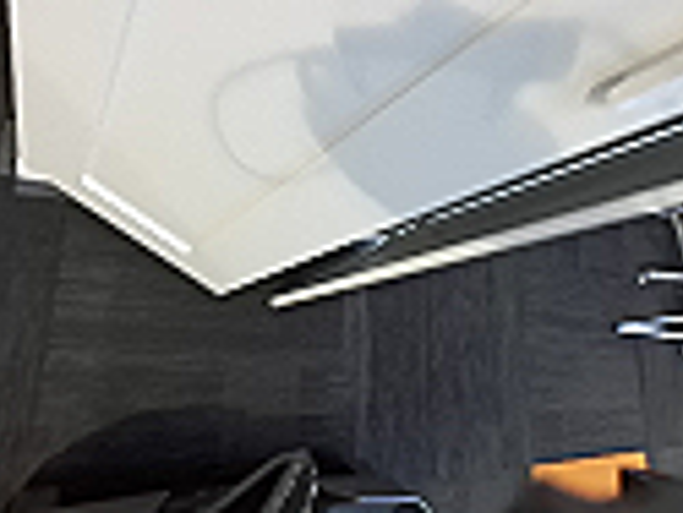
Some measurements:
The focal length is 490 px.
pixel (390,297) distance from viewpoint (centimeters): 129
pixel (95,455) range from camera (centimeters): 88
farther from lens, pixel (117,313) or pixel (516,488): pixel (516,488)
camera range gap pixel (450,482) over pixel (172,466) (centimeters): 33
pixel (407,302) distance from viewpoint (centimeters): 132
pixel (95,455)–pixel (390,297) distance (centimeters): 74
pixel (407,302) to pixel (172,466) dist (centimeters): 68
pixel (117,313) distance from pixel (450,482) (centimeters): 93
